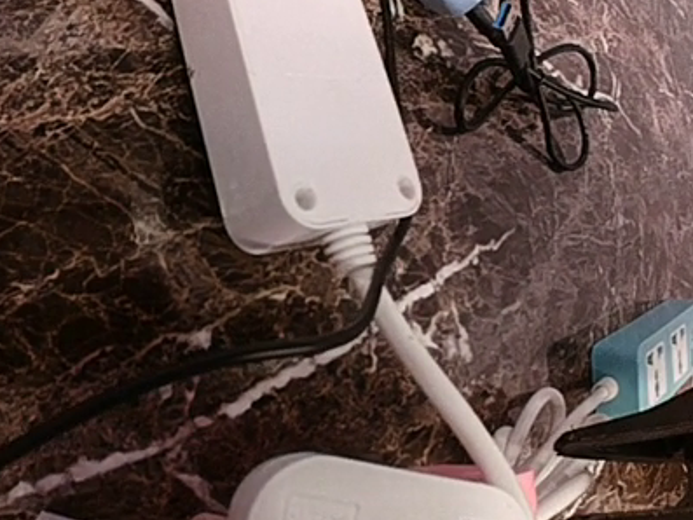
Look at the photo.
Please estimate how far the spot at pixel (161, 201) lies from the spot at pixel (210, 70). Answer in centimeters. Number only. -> 4.3
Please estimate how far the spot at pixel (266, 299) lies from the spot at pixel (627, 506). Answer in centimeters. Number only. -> 32.4
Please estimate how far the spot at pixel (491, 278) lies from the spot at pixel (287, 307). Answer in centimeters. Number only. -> 11.5
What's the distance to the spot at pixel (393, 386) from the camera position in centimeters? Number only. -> 22.7
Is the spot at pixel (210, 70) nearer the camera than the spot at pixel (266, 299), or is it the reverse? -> spot at pixel (210, 70)
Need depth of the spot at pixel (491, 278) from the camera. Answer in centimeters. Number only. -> 27.4
